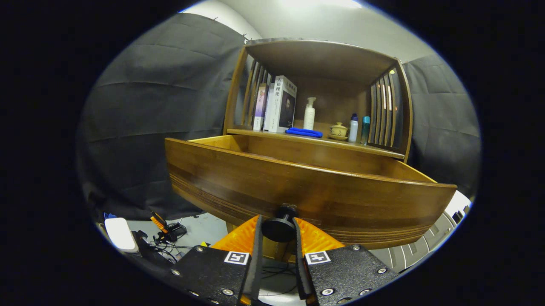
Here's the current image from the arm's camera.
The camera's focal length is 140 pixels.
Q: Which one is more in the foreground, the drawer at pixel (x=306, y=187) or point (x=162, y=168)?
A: The drawer at pixel (x=306, y=187)
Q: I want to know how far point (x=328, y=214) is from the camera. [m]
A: About 0.140 m
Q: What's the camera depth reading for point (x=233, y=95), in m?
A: About 0.381 m
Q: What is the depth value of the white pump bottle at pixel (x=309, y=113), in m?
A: About 0.559 m
